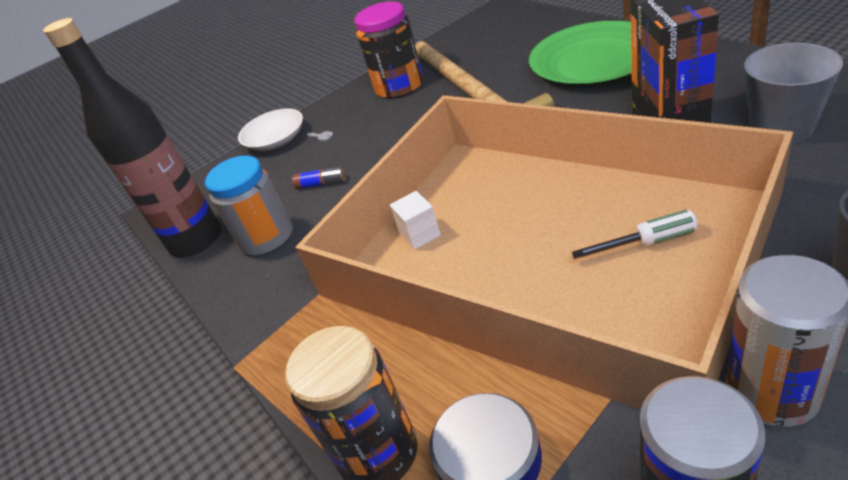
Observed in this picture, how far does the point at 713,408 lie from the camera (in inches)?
14.08

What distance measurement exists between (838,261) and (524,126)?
373 mm

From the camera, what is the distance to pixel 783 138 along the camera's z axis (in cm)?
59.3

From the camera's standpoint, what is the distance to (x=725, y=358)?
1.692 feet

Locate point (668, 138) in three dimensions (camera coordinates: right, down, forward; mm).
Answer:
(261, -108, 661)

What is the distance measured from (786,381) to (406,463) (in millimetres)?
284

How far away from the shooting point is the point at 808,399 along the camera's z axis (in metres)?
0.436

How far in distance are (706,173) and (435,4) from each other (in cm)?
292.9

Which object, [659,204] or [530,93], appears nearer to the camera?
[659,204]

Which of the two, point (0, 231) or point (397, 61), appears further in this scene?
point (0, 231)

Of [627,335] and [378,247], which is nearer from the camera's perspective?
[627,335]

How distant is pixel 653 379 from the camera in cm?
46.2

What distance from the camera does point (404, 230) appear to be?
69.9cm

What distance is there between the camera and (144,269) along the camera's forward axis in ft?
7.045

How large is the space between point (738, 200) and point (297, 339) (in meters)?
0.481

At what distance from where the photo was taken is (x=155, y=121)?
2.357 feet

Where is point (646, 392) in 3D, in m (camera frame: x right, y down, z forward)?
(0.172, 0.118, 0.478)
